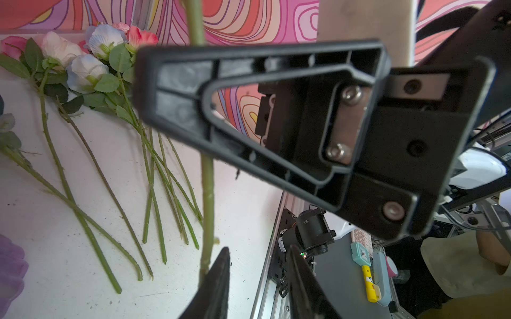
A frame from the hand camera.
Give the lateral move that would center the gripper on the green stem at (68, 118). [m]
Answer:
0.353 m to the left
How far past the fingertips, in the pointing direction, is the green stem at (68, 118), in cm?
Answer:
27.3 cm
